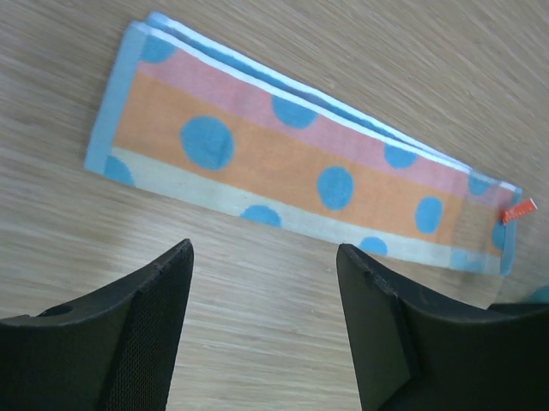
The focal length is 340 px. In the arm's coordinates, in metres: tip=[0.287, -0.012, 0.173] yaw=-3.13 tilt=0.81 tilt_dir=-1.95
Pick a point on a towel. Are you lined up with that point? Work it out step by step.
Towel: at (201, 126)
Spot straight below the gripper: (200, 203)
Gap right in the image ≈ 0.002 m
Gap up in the image ≈ 0.066 m
Image right, in the arm's axes = (cos(yaw), sin(yaw)) = (cos(-3.13), sin(-3.13)) = (-1.000, -0.012)
Image up, in the arm's axes = (-sin(yaw), cos(yaw)) = (0.012, -1.000)
Move = gap right · image right + gap up · image up = 0.002 · (-1.000, -0.012) + 0.066 · (0.012, -1.000) = (-0.001, -0.066) m
Target = tip + move = (0.287, -0.012) + (-0.001, -0.066) = (0.286, -0.078) m
Distance to move = √((-0.001)² + (-0.066)²) = 0.066 m
Lined up (within 0.02 m)? 0.066 ≥ 0.02, so no
